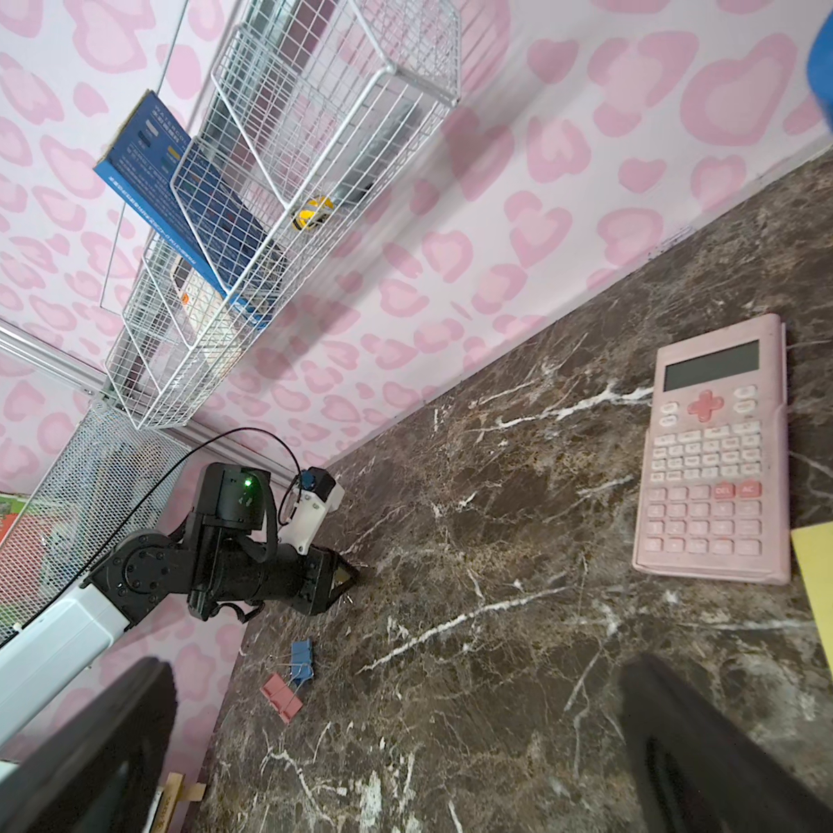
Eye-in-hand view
Query: I'd like the real length of the pink calculator near (711, 530), please.
Result: around 0.161 meters
Query: Work out how far the pink calculator near (711, 530) is from the camera's viewpoint.
Result: around 0.273 meters
